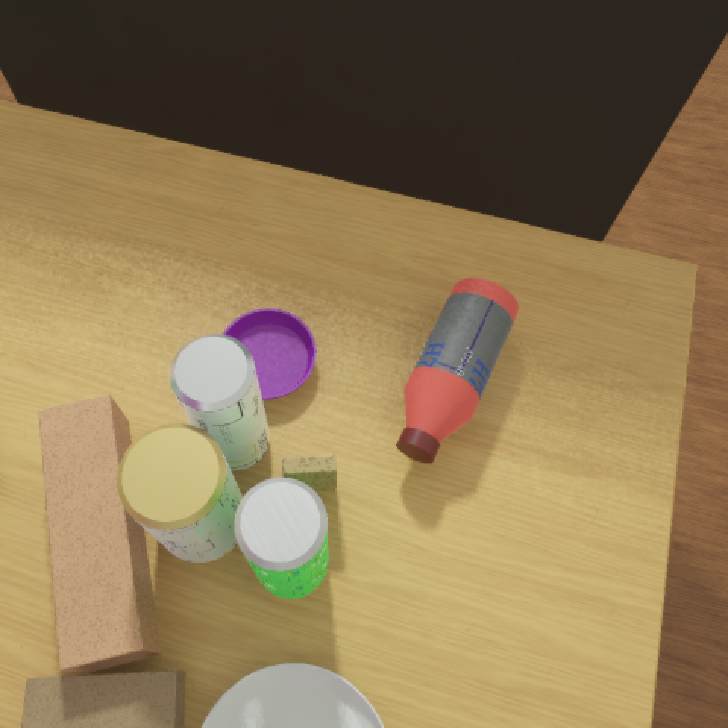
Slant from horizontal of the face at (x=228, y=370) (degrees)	0
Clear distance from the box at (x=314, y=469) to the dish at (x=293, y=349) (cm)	6.1
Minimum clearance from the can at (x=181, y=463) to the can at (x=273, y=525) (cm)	1.5
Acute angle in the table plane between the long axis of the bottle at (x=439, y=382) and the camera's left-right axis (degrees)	65
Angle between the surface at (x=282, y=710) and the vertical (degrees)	90
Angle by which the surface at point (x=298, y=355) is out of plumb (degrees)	89
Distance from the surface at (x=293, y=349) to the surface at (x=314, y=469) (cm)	12.9
